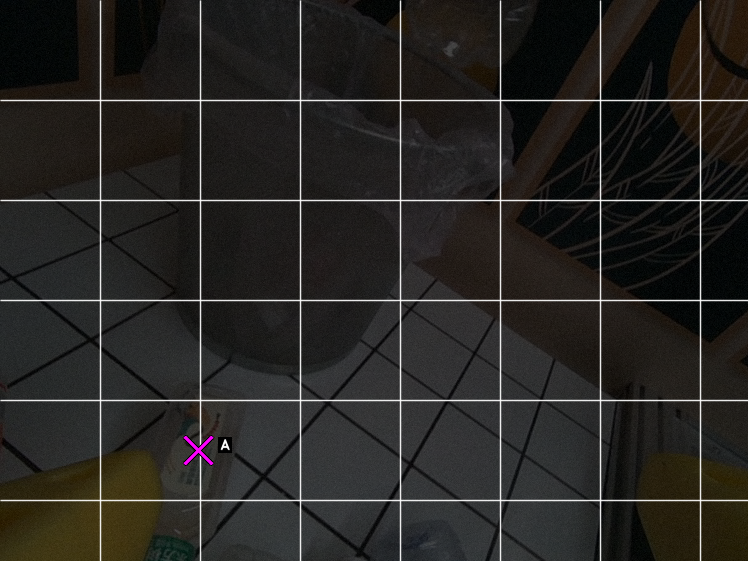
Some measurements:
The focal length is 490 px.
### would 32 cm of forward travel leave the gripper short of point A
No.

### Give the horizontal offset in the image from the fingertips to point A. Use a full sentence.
I need to move sideways to line up with point A, and the move is 13.9 cm to the left.

